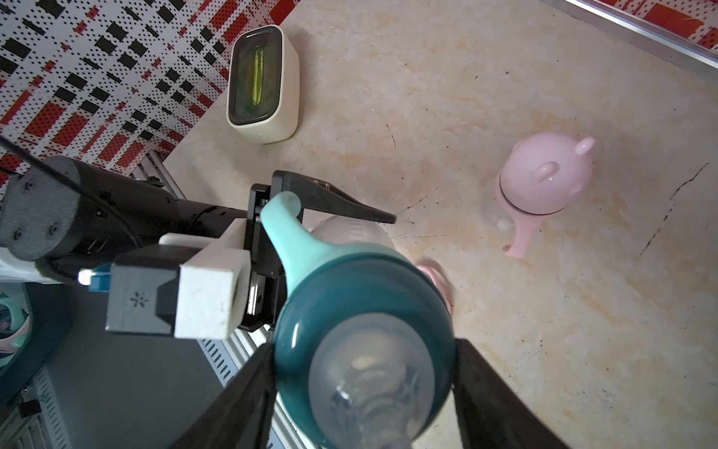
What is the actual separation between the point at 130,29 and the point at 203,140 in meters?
0.200

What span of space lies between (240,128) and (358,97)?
0.746ft

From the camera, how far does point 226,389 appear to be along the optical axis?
0.217 feet

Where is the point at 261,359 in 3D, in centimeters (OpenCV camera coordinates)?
(-3.1, 4.0, 7.8)

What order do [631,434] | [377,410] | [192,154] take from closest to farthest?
1. [377,410]
2. [631,434]
3. [192,154]

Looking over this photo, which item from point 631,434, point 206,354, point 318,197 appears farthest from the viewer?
point 206,354

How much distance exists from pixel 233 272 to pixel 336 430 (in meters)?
0.068

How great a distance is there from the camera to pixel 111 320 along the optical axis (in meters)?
0.101

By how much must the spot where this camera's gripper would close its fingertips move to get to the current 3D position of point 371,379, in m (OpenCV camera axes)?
(0.002, -0.008, -0.023)

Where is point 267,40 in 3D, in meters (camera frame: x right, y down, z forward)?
(-0.179, -0.322, 0.480)

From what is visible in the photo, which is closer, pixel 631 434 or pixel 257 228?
pixel 257 228

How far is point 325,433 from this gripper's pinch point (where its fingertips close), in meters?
0.025

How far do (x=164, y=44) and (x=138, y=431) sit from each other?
0.690m

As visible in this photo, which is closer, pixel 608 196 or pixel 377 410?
pixel 377 410

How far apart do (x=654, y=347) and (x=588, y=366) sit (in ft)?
0.256

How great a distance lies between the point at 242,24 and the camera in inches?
22.55

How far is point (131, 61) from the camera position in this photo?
48.1 cm

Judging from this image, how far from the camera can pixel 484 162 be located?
0.408m

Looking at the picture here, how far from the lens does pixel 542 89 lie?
16.01 inches

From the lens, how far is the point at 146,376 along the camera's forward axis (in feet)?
1.587

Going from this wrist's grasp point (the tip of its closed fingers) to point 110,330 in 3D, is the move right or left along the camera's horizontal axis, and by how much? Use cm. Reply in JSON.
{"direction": "left", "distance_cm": 10.2}

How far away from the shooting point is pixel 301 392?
0.255ft

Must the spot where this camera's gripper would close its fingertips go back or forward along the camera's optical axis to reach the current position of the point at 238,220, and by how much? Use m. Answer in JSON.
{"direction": "forward", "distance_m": 0.089}

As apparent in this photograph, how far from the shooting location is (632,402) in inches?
12.19

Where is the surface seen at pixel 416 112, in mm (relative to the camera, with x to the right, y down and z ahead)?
(99, -182, 452)

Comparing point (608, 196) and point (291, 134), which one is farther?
point (291, 134)

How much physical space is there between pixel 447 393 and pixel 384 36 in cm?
57.7
